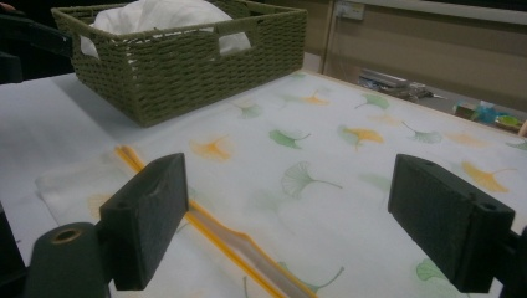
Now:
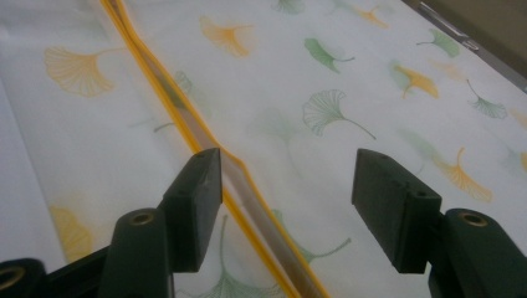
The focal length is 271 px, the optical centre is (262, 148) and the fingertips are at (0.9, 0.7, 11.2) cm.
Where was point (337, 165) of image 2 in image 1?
[320, 217]
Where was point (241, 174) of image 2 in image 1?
[248, 244]
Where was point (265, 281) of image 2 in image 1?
out of view
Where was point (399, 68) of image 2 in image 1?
[347, 130]
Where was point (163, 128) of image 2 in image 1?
[182, 229]
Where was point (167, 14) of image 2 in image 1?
[164, 147]
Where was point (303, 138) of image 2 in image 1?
[287, 204]
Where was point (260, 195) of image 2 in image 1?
[266, 255]
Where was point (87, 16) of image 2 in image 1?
[109, 166]
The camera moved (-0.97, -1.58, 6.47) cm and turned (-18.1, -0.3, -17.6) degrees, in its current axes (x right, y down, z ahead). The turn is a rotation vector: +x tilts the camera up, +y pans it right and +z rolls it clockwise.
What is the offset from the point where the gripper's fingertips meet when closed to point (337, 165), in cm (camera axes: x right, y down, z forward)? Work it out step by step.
In image 1: (320, 217)
Lens distortion: small
Corrected for the turn = (320, 217) rotated by (18.1, 0.3, 17.6) degrees = (309, 145)
Disparity in x = 309 − 337 = -28 px
Pixels from centre = 309 − 262 = 47 px
Depth = (focal length × move right − pixels from centre × move ahead) / disparity = (271 × (-0.97) − 47 × 6.47) / (-28) = (-262.87 − 304.09) / (-28) = -566.96 / (-28) = 20.2 cm
Right of the camera = (x − centre x) × depth / focal length = (337 − 262) × 20.2 / 271 = 5.6 cm
Down from the camera = (y − centre y) × depth / focal length = (165 − 148) × 20.2 / 271 = 1.3 cm
Offset = (right, down, depth) − fingertips = (5.6, 1.3, 20.2) − (0.9, 0.7, 11.2) = (4.7, 0.6, 9.0) cm
Between the fingers? no
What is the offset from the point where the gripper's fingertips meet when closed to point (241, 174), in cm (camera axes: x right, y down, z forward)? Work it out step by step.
In image 1: (248, 244)
Lens distortion: small
Corrected for the turn = (248, 244) rotated by (18.1, 0.3, 17.6) degrees = (236, 148)
Disparity in y = 148 − 174 = -26 px
Pixels from centre = 148 − 148 = 0 px
Depth = (focal length × move down − pixels from centre × move ahead) / disparity = (271 × (-1.58) − 0 × 6.47) / (-26) = (-428.18 − 0) / (-26) = -428.18 / (-26) = 16.5 cm
Right of the camera = (x − centre x) × depth / focal length = (241 − 262) × 16.5 / 271 = -1.3 cm
Down from the camera = (y − centre y) × depth / focal length = (174 − 148) × 16.5 / 271 = 1.6 cm
Offset = (right, down, depth) − fingertips = (-1.3, 1.6, 16.5) − (0.9, 0.7, 11.2) = (-2.2, 0.9, 5.3) cm
Between the fingers? no
